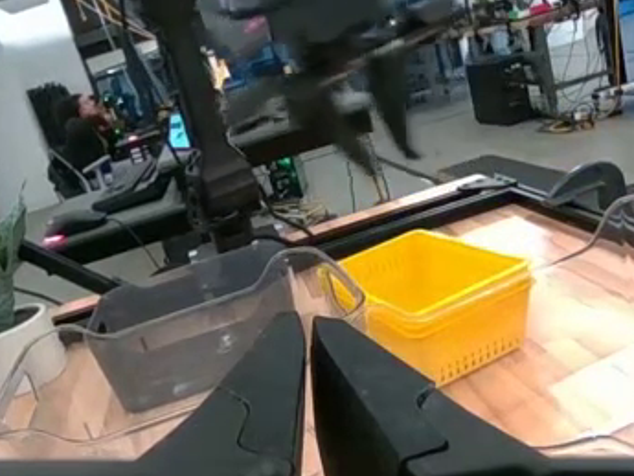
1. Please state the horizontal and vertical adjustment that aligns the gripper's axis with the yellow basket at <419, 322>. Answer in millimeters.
106 mm right and 156 mm down
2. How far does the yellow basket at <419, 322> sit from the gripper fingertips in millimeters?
339 mm
